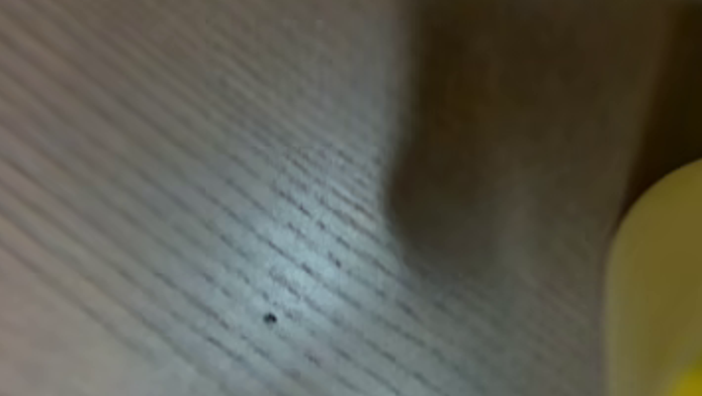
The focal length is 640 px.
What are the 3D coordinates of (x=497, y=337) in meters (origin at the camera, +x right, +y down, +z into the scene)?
(0.037, 0.035, 0.158)

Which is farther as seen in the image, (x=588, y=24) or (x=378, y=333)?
(x=378, y=333)

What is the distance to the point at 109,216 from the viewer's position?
17.4cm

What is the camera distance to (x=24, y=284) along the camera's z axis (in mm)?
184

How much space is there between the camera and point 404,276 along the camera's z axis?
160 millimetres

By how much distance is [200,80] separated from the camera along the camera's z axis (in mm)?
161

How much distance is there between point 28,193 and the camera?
17.7 cm

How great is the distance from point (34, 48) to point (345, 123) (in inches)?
2.96

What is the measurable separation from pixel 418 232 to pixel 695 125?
6.9 centimetres

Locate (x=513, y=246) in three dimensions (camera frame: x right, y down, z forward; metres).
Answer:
(0.040, 0.012, 0.152)

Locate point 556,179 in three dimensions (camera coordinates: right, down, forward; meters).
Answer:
(0.048, -0.005, 0.146)

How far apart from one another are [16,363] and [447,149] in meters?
0.133

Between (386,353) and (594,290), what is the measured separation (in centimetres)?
5.6

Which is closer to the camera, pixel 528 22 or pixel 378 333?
pixel 528 22

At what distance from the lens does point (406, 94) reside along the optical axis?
150mm

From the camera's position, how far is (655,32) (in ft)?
0.442

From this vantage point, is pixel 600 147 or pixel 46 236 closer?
pixel 600 147

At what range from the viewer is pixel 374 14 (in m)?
0.148

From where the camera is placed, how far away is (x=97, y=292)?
0.589 ft

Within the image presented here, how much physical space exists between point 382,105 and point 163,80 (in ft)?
0.171

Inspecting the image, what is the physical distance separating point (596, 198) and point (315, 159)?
68 mm
